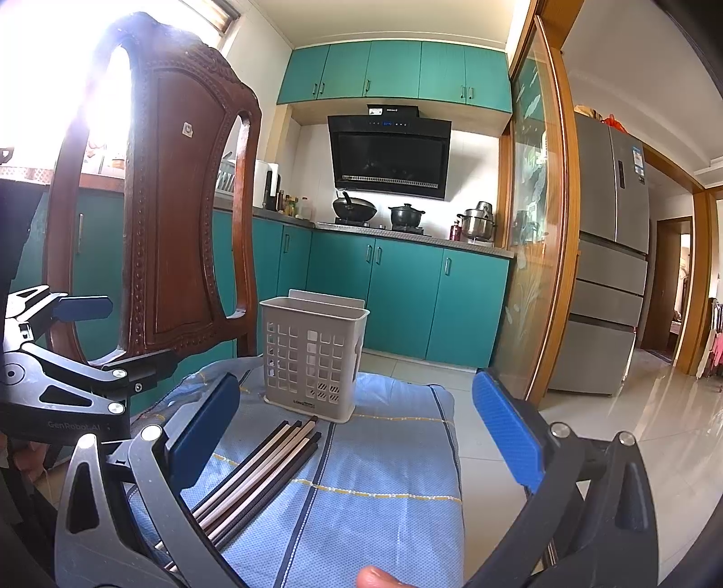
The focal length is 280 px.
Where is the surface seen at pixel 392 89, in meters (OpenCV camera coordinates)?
(0.251, -1.495, 1.637)

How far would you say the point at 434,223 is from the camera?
2114mm

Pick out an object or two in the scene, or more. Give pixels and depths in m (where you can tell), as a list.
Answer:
- chopsticks (267,471): 0.251 m
- holder (314,358): 0.370 m
- grey fridge (610,253)

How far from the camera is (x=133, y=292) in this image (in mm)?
269

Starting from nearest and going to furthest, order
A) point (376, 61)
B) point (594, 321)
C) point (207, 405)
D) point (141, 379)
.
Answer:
1. point (207, 405)
2. point (141, 379)
3. point (594, 321)
4. point (376, 61)

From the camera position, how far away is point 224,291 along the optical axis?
108.3cm

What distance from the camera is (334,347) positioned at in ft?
1.177

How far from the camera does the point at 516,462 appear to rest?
71mm

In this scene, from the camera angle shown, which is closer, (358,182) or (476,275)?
(476,275)

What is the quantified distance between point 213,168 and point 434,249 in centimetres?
143.1

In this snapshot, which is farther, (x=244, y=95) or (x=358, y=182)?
(x=358, y=182)

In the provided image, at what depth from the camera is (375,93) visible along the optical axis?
5.481 feet

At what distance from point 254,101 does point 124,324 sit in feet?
1.729

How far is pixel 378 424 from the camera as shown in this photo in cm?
37.5

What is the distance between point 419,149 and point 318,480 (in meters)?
2.082

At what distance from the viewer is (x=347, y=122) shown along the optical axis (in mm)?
1820

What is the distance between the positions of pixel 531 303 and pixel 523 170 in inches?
36.60

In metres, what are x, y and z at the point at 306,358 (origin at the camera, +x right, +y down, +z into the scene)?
(-0.071, 0.088, 0.371)
